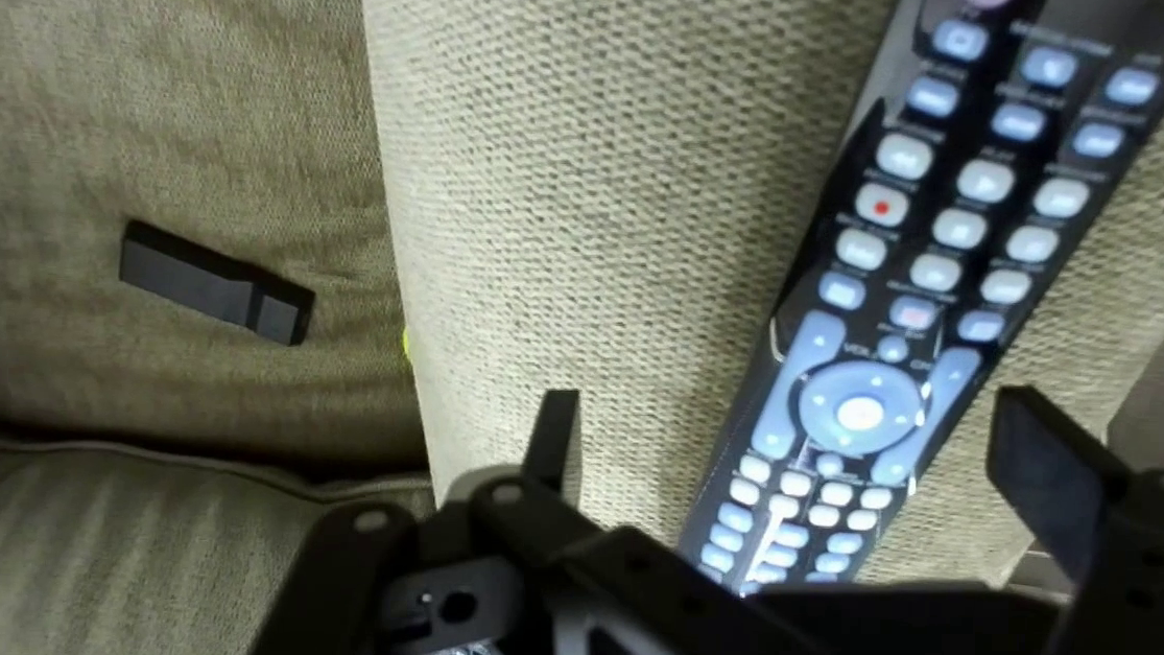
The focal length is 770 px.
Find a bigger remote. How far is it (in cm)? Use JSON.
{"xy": [1055, 27], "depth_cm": 12.2}
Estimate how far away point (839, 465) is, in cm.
17.3
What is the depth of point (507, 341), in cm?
22.4
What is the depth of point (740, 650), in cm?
7.5
